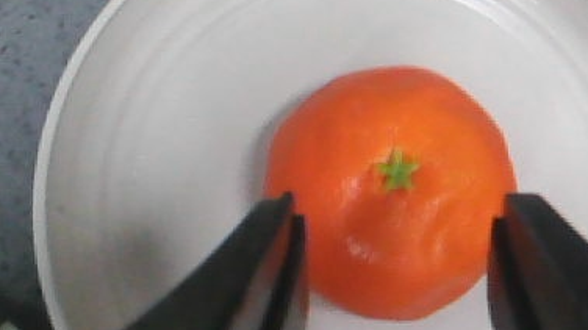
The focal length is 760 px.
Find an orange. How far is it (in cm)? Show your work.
Position in the image: (393, 163)
Opposite edges: (341, 77), (451, 300)
Span in the image = √((451 − 341)² + (300 − 77)²) = 249 px
Physical span ≈ 6.6 cm
Depth = focal length × physical span / span in the image = 760 × 6.6 / 249 = 20.1 cm
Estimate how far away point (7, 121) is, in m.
0.24
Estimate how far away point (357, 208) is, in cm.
19.2
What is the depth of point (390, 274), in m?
0.19
